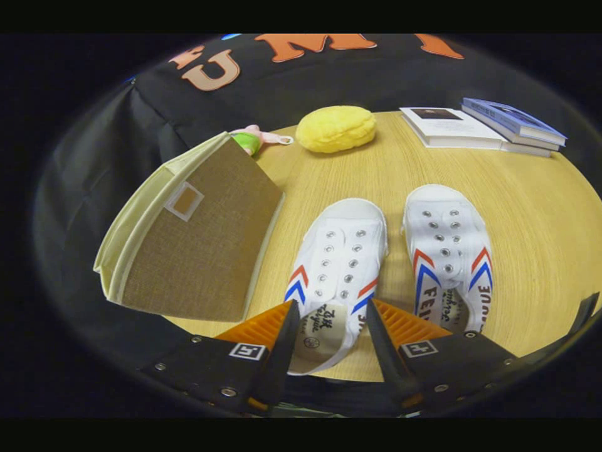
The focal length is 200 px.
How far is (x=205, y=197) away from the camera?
17.4cm

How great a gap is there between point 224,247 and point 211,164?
8.7 cm

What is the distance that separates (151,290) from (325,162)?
0.28 metres

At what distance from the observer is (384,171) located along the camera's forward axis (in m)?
0.25

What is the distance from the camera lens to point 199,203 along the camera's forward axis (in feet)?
0.55

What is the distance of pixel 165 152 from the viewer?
64.1 centimetres

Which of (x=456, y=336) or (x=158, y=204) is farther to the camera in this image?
(x=158, y=204)

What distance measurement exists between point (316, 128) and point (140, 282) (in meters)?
0.28

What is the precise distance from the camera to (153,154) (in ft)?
1.97

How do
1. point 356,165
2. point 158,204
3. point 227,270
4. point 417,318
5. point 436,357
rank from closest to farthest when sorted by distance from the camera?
point 436,357
point 417,318
point 158,204
point 227,270
point 356,165

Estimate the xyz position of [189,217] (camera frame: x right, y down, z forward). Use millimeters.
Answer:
(-100, -11, 158)

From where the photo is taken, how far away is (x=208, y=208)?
0.18m

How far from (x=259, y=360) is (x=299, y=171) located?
289mm

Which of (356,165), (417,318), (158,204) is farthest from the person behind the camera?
(356,165)

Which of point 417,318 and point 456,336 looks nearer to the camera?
point 456,336

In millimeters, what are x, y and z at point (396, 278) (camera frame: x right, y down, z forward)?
(89, 47, 167)

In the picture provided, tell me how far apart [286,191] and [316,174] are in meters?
0.05

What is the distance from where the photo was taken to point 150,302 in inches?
4.60

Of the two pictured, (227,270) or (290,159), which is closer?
(227,270)

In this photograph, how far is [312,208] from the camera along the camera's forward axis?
260 millimetres

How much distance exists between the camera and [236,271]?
0.21 m

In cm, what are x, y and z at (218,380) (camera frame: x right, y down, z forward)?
(-3.2, 5.5, 5.2)

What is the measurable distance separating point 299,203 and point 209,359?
9.15 inches
